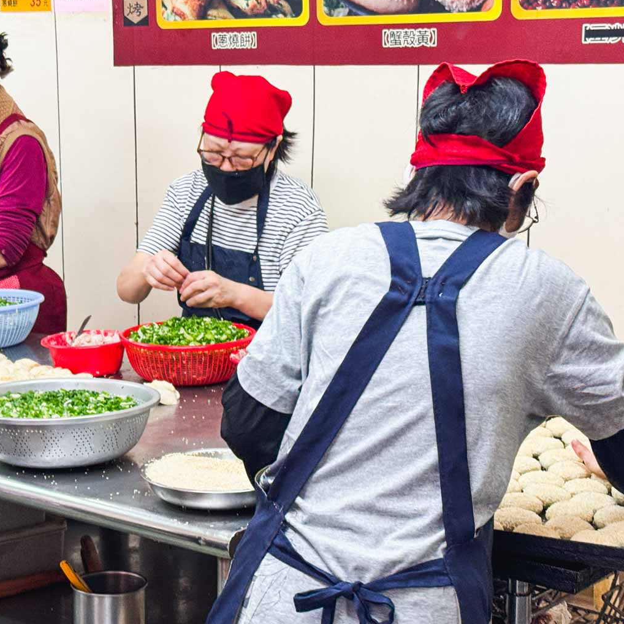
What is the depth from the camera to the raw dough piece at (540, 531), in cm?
189.8
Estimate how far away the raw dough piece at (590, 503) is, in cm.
205.7
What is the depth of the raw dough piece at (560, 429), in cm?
254.5
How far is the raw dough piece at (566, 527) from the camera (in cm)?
192.6
